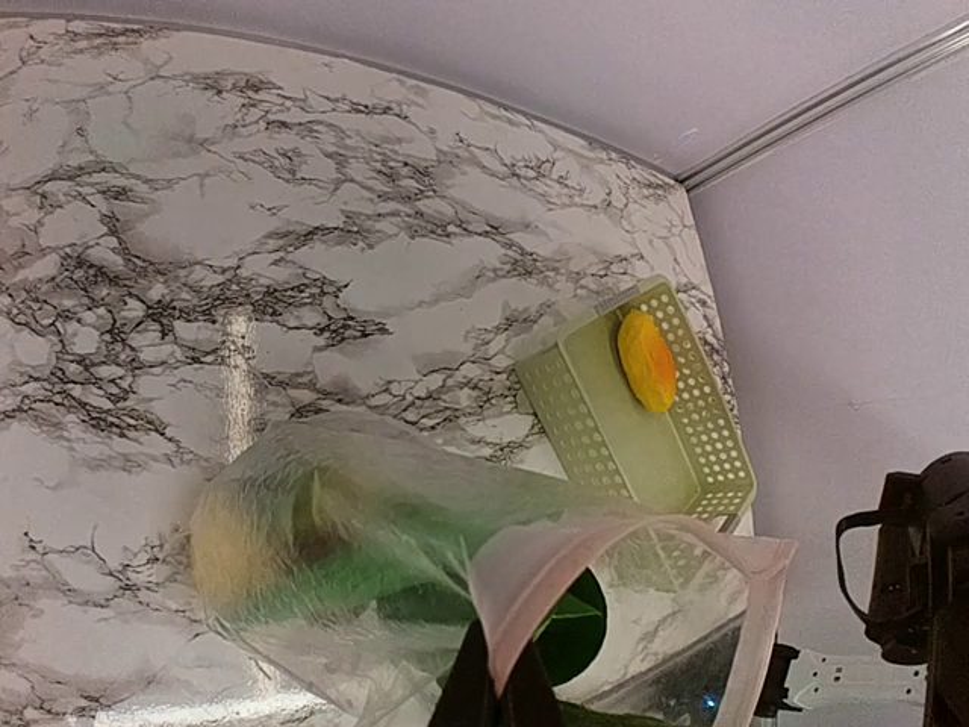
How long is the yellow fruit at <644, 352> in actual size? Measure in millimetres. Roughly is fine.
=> 119 millimetres
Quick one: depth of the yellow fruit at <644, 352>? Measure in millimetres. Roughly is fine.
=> 556 millimetres
